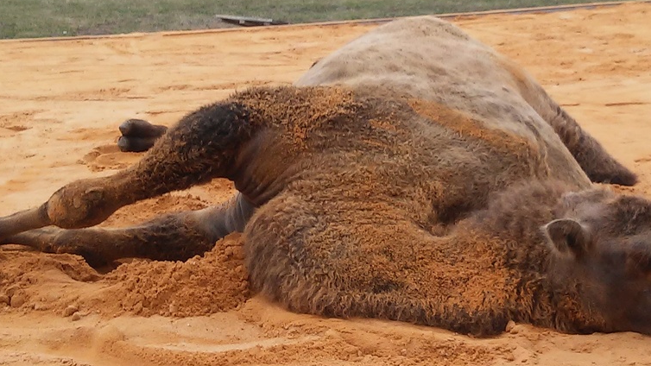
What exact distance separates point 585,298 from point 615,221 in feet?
1.08

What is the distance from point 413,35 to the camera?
20.8ft

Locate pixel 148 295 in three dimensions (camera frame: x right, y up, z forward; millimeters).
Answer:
(-775, -495, 4426)

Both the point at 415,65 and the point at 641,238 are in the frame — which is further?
the point at 415,65

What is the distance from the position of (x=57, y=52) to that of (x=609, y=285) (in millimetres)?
8852

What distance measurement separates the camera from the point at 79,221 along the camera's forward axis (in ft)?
15.6

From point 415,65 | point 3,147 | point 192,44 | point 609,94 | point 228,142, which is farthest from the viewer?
point 192,44

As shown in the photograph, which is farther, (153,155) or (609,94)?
(609,94)

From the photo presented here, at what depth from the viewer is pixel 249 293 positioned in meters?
4.46

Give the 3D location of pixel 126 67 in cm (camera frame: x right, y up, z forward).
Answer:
(-208, 121, 1048)

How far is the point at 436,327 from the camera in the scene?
12.7ft

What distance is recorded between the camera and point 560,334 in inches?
154

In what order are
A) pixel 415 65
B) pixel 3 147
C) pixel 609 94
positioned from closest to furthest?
pixel 415 65 < pixel 3 147 < pixel 609 94

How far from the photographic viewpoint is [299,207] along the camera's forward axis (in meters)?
4.27

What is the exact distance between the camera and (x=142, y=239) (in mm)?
5268

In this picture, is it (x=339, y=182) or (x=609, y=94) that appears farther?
(x=609, y=94)

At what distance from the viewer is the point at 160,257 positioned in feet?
17.3

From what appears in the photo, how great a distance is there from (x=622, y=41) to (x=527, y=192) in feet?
24.8

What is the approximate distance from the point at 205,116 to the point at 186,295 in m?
0.83

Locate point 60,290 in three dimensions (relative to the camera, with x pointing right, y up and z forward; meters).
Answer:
(-1.21, -0.49, 4.63)

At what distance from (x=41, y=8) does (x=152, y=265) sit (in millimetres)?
11943

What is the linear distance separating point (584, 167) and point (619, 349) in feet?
8.87

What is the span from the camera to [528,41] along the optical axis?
11503 millimetres
